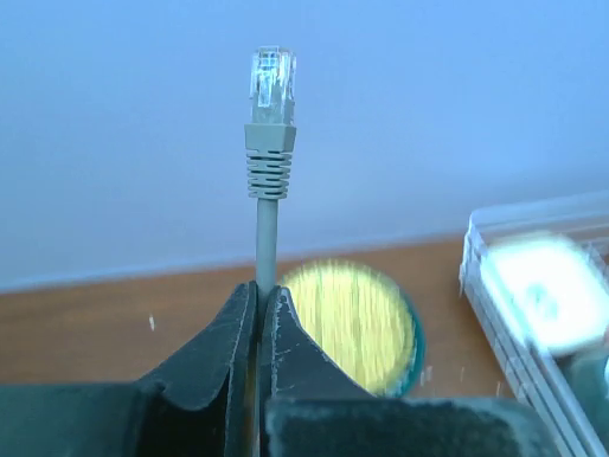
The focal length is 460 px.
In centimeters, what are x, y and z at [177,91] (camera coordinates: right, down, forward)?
(-12.1, -13.0, 43.2)

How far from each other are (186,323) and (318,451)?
0.581 m

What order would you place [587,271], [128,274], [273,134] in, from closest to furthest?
[273,134] < [587,271] < [128,274]

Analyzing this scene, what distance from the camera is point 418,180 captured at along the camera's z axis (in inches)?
22.96

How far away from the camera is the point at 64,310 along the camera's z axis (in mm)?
590

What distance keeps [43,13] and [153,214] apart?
0.838 feet

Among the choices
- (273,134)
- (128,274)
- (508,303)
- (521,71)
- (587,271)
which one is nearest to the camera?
(273,134)

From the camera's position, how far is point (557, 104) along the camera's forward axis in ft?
1.705

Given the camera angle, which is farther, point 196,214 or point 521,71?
point 196,214

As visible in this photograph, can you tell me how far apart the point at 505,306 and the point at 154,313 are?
1.399 feet

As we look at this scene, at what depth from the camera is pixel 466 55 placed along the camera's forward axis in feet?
1.478

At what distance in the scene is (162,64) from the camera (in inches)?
16.06

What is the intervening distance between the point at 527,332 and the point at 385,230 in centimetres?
22.5

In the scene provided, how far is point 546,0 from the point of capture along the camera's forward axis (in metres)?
0.418

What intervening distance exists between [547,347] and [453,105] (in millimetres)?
279

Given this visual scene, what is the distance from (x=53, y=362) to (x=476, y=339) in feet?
1.694

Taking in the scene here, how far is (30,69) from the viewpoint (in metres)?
0.391

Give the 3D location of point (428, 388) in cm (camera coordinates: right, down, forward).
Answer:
(14.2, 18.4, 53.6)

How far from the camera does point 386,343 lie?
21.27 inches

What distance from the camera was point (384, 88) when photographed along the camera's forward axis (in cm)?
46.7

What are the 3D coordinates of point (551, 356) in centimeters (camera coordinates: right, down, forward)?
(23.8, 12.4, 45.2)

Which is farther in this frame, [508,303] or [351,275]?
[351,275]
